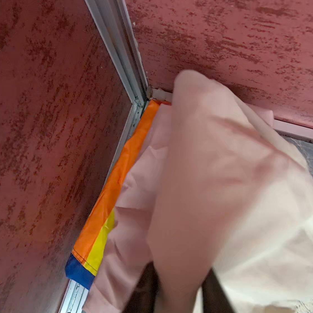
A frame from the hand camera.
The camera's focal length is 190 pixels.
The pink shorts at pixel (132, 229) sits 156 mm from the gripper's fingertips.
